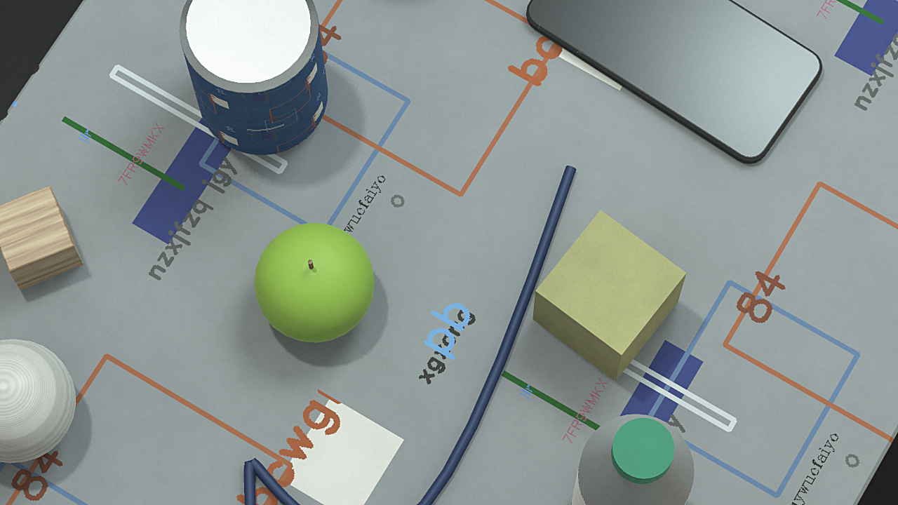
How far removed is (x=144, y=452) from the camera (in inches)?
56.44

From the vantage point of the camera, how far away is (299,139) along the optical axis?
4.836 feet

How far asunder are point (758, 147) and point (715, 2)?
0.091 metres

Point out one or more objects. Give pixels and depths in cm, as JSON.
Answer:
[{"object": "bottle", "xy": [634, 464], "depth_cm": 126.1}]

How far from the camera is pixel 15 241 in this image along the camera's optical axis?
4.690ft

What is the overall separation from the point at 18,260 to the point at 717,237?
387mm

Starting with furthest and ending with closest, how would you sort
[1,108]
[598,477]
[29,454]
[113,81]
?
[1,108]
[113,81]
[29,454]
[598,477]

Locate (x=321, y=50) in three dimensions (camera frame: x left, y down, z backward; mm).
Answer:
(69, -110, -1422)

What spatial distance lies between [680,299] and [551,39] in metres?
0.169

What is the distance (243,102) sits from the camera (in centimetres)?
139.6

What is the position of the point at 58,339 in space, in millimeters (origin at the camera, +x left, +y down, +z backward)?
(217, 48, -1452)

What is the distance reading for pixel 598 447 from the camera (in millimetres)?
1299

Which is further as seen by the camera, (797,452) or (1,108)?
(1,108)

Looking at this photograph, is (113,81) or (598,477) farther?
(113,81)

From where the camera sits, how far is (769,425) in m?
1.436

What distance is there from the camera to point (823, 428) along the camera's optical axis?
1436 millimetres

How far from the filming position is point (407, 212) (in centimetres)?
147.3

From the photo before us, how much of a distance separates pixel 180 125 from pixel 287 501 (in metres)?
0.228
